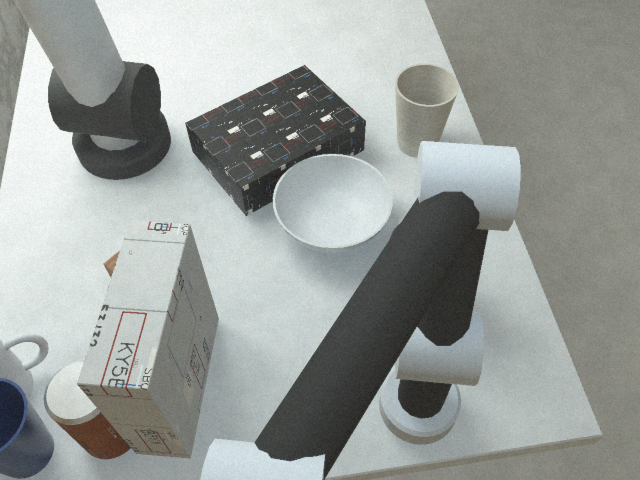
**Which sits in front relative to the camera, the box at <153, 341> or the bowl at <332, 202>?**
the box

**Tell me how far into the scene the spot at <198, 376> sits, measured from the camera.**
704 mm

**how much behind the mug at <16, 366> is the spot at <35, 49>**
392 mm

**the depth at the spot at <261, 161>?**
859 mm

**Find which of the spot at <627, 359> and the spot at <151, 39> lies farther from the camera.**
the spot at <627, 359>

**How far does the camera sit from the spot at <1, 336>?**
782 mm

